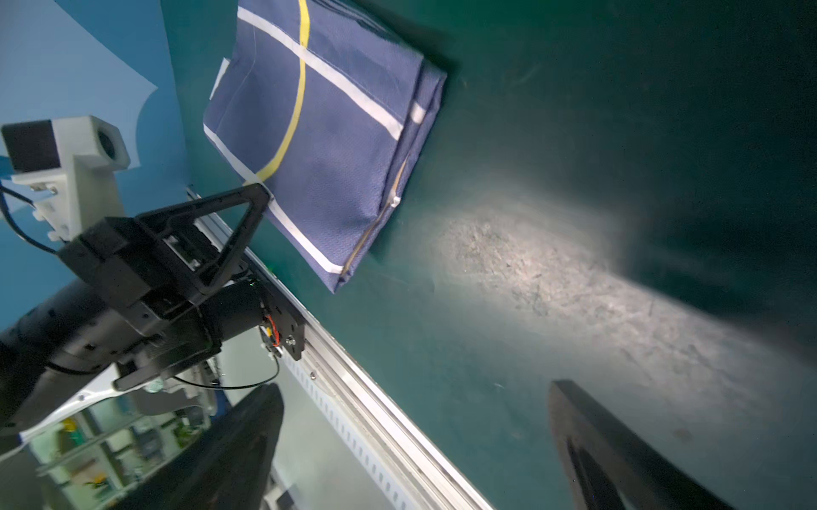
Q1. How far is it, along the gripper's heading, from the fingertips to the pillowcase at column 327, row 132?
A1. The pillowcase at column 327, row 132: 15.0 centimeters.

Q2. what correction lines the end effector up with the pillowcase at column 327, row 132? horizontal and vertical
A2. 5.7 centimeters to the left and 6.5 centimeters up in the end effector's frame.

